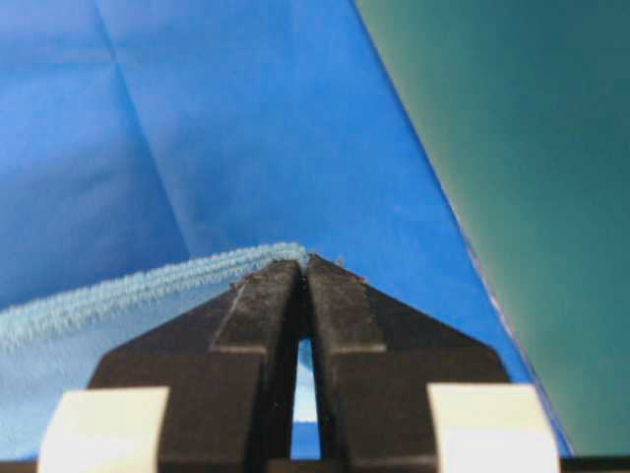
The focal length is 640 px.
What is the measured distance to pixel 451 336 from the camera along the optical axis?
9.5cm

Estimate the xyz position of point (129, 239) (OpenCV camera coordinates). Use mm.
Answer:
(-101, -3, 354)

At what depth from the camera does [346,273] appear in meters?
0.135

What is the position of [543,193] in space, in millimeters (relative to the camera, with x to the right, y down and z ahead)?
(131, -29, 361)

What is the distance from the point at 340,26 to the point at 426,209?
0.142 m

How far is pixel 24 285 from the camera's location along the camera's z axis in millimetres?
336

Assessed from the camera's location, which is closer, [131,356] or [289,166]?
[131,356]

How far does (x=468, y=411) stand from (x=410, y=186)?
321mm

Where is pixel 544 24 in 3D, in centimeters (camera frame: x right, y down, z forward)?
(11.6, -11.0, 31.8)

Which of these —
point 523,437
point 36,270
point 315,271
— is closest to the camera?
point 523,437

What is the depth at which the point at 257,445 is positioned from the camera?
3.22 inches

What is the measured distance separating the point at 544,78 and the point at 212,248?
0.199m

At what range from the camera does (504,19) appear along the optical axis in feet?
1.130

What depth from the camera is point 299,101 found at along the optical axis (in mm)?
401

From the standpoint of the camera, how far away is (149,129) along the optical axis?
1.243 ft

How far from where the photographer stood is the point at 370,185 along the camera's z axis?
38.8 centimetres

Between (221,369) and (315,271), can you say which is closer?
(221,369)

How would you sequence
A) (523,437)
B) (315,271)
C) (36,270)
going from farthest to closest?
(36,270) > (315,271) > (523,437)

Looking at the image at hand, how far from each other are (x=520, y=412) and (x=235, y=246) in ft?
0.958

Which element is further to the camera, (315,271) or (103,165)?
(103,165)

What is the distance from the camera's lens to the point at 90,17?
1.326 ft
